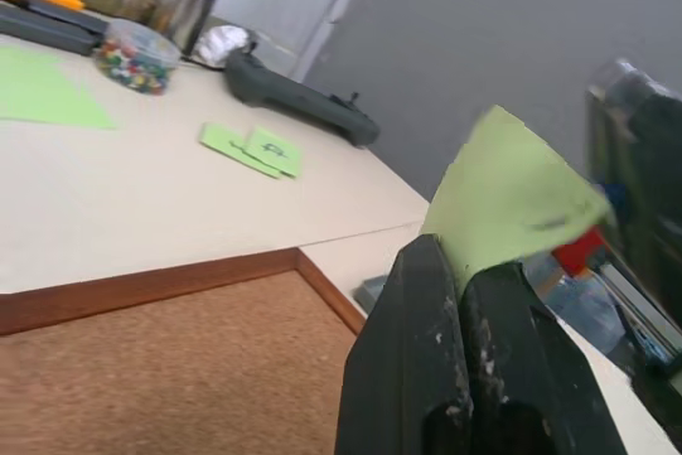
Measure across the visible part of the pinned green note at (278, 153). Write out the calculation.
Real size ≈ 5.7 cm
Opposite edges: (247, 137), (299, 164)
Size in pixels = √((299 − 247)² + (164 − 137)²) = 59 px
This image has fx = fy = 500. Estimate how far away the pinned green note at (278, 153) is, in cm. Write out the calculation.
Distance = focal length × real size / size in pixels = 500 × 5.7 / 59 = 48.3 cm
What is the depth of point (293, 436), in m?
0.215
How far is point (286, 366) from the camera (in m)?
0.249
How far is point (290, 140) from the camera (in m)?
0.576
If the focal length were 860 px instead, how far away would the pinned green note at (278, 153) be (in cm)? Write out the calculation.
Distance = focal length × real size / size in pixels = 860 × 5.7 / 59 = 83.1 cm
